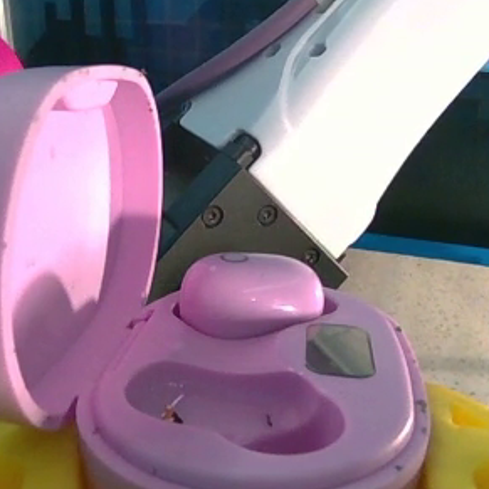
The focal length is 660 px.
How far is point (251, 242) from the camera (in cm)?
18.4
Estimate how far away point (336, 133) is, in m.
0.194
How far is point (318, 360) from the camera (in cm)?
8.0
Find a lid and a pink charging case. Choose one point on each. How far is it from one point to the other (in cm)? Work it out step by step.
Lid: pixel (41, 236), depth ≈ 8.1 cm
Pink charging case: pixel (247, 409), depth ≈ 7.4 cm
Offset in the image plane ≈ 3.2 cm
Depth offset = 8.1 − 7.4 = 0.7 cm
Straight-line distance = √(offset in the image plane² + depth offset²) = √(3.2² + 0.7²) = 3.3 cm
